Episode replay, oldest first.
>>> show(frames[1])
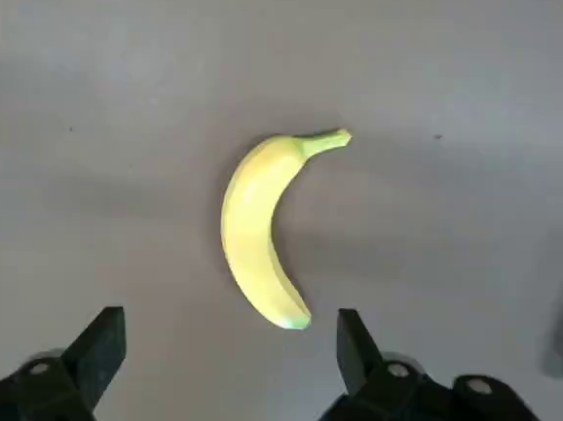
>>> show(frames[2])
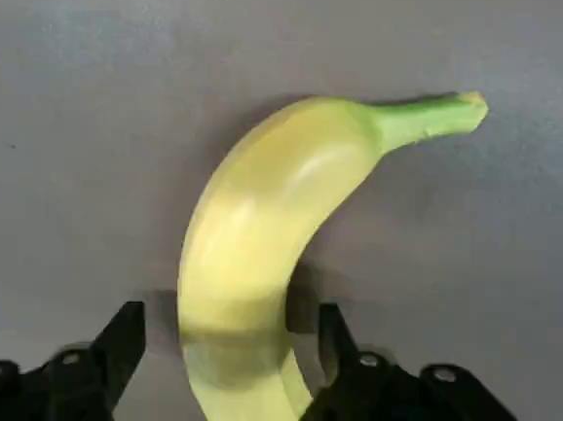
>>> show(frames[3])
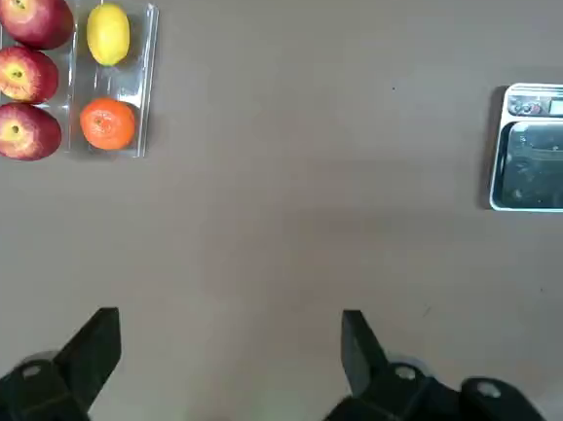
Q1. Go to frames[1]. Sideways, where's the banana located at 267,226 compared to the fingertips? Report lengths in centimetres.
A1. right 1.7 cm

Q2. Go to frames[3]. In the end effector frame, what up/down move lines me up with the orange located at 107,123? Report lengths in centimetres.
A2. up 9.9 cm

